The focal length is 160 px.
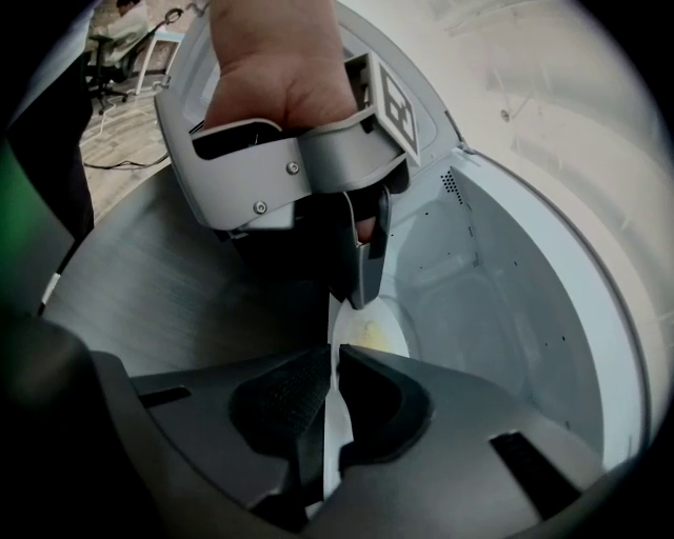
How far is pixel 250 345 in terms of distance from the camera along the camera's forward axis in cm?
13.8

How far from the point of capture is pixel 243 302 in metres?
0.15

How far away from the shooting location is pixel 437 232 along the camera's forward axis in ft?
0.79

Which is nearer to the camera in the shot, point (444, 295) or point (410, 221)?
point (410, 221)

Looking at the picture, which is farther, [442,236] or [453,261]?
[453,261]

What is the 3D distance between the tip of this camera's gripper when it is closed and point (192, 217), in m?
0.20

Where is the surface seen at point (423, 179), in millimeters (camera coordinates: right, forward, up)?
(109, 166, 108)

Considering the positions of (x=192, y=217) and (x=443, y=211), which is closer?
(x=192, y=217)

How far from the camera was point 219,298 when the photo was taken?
5.29 inches

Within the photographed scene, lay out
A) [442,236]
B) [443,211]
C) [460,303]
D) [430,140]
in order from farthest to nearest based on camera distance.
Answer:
1. [460,303]
2. [442,236]
3. [443,211]
4. [430,140]

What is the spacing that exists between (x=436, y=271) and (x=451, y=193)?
0.20 metres

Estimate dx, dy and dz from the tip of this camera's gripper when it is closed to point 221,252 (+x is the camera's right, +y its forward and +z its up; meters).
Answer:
(-0.118, 0.048, 0.071)

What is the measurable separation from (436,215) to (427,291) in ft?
0.68

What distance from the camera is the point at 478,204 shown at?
146mm

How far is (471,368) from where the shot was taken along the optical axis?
0.21 m

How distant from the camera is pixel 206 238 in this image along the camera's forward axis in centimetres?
14.8

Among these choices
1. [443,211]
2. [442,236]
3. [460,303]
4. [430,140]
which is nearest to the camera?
[430,140]

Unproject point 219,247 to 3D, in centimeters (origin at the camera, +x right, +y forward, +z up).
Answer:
(-12.9, 15.5, 2.3)

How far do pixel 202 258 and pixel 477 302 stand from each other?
0.46 metres

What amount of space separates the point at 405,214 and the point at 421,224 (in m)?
0.04

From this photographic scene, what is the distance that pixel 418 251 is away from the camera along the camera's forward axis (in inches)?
11.13

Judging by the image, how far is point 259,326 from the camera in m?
0.15

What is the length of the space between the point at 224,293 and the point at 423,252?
1.053 feet

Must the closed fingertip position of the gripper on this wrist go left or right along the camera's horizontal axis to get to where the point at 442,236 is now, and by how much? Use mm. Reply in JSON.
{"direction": "right", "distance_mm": 195}

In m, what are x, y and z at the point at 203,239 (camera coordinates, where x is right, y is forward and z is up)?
(-0.143, 0.144, 0.031)

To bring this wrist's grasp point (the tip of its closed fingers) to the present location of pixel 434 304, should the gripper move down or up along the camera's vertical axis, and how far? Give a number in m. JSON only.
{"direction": "down", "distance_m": 0.032}
